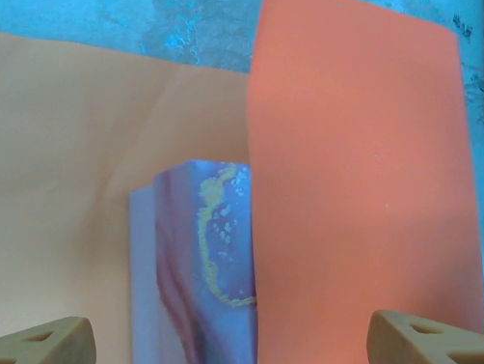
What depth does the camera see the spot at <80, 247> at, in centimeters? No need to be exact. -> Around 15cm.
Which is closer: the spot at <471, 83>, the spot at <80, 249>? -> The spot at <80, 249>.
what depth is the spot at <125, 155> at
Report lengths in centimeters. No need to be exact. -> Around 16cm.
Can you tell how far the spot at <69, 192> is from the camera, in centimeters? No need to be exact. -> Around 15cm.
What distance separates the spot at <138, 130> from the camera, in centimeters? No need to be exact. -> Around 17cm.
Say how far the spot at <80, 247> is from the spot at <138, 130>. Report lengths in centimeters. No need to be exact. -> Around 6cm.
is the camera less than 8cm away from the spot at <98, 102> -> No.
